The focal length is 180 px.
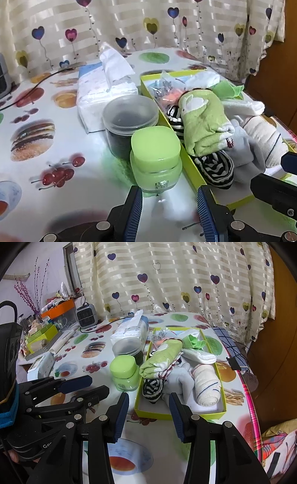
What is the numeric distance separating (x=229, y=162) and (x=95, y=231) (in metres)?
0.159

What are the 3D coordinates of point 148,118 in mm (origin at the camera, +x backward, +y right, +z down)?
(-209, 0, -3)

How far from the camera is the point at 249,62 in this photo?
0.877 meters

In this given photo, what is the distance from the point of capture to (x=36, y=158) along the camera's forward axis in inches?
9.42

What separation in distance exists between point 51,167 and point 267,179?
253 mm

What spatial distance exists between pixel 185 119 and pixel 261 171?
11.4 cm

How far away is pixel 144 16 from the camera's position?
2.091 ft

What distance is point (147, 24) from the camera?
0.662 metres

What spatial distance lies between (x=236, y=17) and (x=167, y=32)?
388 millimetres

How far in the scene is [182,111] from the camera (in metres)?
0.240

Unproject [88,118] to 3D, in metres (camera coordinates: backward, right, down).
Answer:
(-0.256, -0.087, -0.005)

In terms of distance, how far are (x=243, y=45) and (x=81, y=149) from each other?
98.5cm

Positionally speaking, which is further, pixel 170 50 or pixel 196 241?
pixel 170 50

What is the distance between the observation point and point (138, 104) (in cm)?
23.1

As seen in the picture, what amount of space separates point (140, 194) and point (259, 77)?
1112 mm

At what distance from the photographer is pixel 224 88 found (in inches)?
9.54

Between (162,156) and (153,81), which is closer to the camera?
(162,156)

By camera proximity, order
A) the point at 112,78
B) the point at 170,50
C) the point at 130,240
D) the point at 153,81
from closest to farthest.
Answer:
1. the point at 130,240
2. the point at 112,78
3. the point at 153,81
4. the point at 170,50

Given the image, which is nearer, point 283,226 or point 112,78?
point 283,226

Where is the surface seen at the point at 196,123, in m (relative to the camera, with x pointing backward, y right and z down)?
(-0.200, 0.053, 0.002)

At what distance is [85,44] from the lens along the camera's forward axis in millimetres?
611

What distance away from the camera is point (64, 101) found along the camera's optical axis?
357mm

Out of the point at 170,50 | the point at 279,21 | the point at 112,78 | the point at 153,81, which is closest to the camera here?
the point at 112,78
